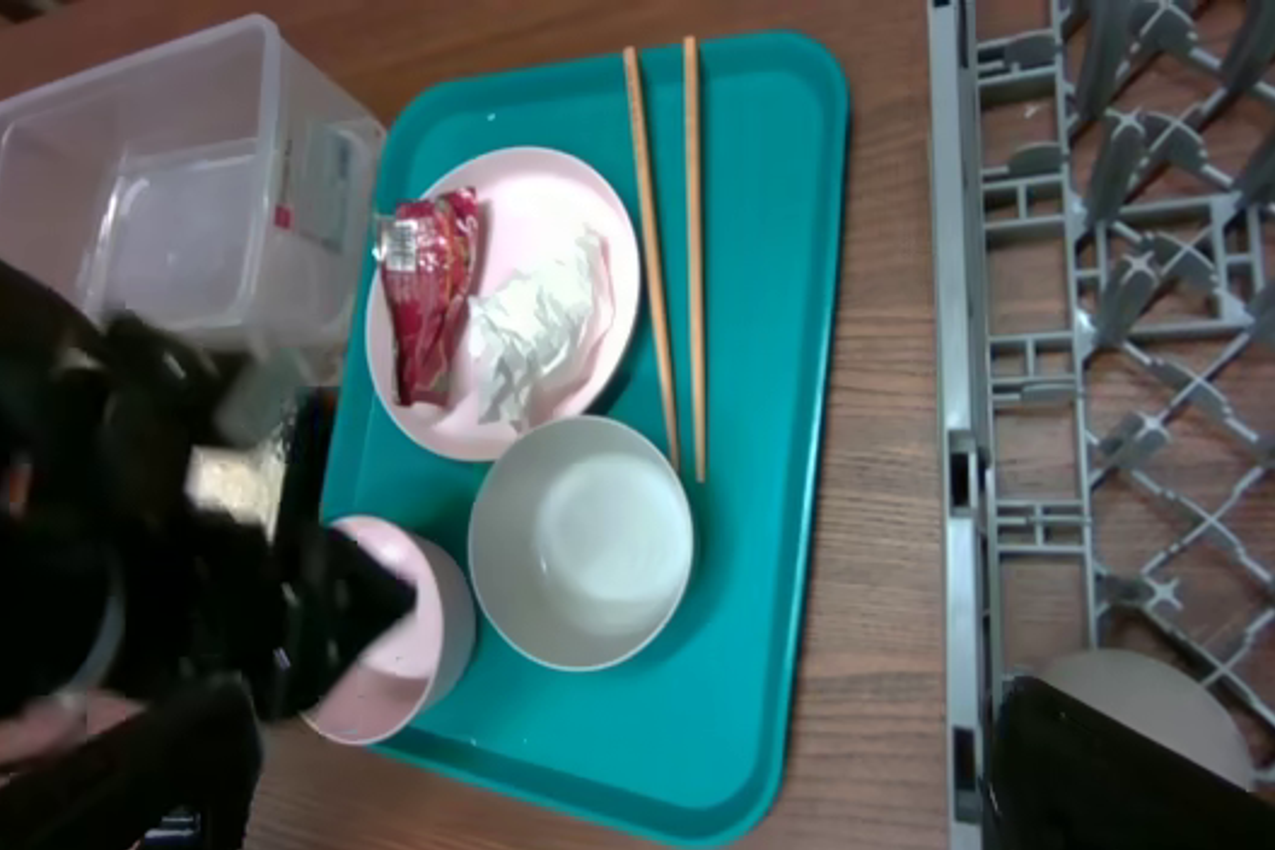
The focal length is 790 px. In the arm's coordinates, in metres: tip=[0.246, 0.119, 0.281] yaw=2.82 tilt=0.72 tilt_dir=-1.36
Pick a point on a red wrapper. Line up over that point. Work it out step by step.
Red wrapper: at (426, 286)
Spot straight below the gripper: (880, 612)
Gap right in the picture ≈ -0.250 m
Gap up in the picture ≈ 0.184 m
Picture right, in the arm's axes = (cos(yaw), sin(yaw)) = (cos(2.82), sin(2.82)) = (-0.949, 0.316)
Picture up, in the arm's axes = (-sin(yaw), cos(yaw)) = (-0.316, -0.949)
Move = gap right × picture right + gap up × picture up = -0.250 × (-0.949, 0.316) + 0.184 × (-0.316, -0.949) = (0.179, -0.254) m
New position = tip + move = (0.246, 0.119) + (0.179, -0.254) = (0.425, -0.135) m
Distance to move = √(0.179² + (-0.254)²) = 0.311 m
Already lined up (within 0.02 m)? 0.311 ≥ 0.02, so no
